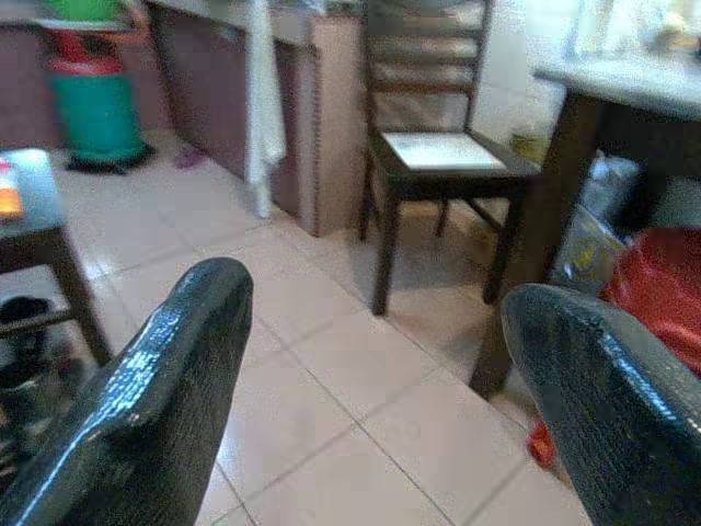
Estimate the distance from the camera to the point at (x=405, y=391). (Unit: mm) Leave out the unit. 1036
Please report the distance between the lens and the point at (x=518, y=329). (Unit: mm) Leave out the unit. 98
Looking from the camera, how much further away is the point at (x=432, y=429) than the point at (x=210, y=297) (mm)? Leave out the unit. 883
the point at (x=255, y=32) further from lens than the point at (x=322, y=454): yes
